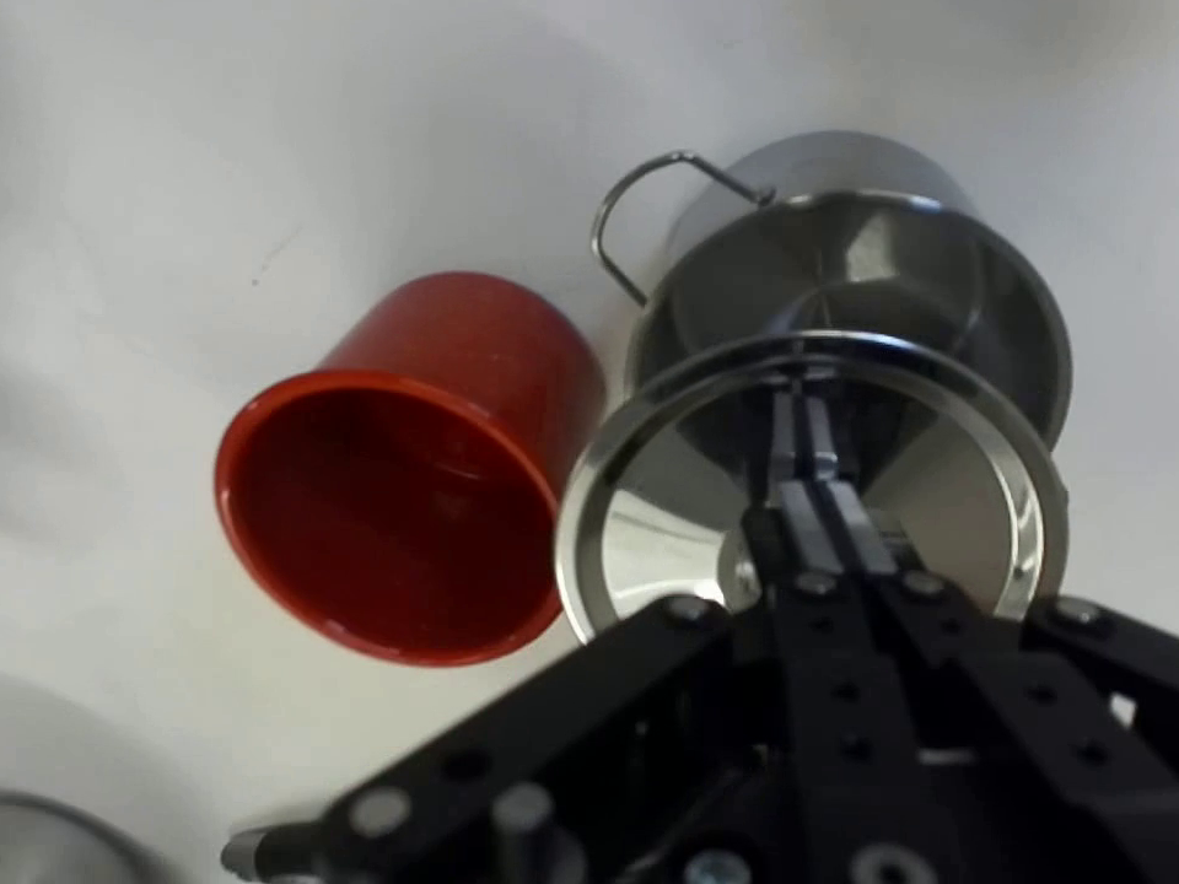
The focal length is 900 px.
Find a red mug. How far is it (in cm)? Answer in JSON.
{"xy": [396, 458], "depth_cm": 29.9}
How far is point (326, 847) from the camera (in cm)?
8.0
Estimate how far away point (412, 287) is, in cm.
26.8
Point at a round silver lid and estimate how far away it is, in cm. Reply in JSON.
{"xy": [958, 476], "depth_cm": 18.5}
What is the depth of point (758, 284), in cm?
19.5
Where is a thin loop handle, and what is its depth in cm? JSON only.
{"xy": [674, 157], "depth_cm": 24.5}
